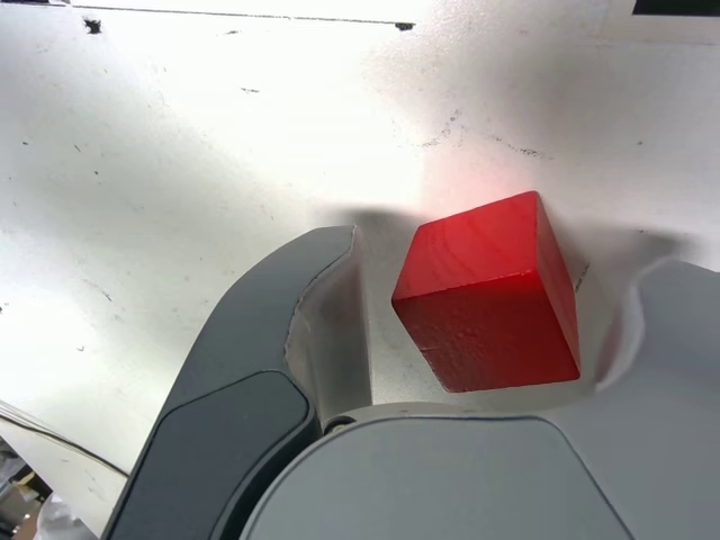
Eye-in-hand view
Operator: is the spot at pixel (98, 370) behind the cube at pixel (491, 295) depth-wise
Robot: yes
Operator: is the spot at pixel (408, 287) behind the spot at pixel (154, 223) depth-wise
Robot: no
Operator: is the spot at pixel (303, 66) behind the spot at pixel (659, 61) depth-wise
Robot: yes
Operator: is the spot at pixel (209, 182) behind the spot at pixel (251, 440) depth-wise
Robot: yes
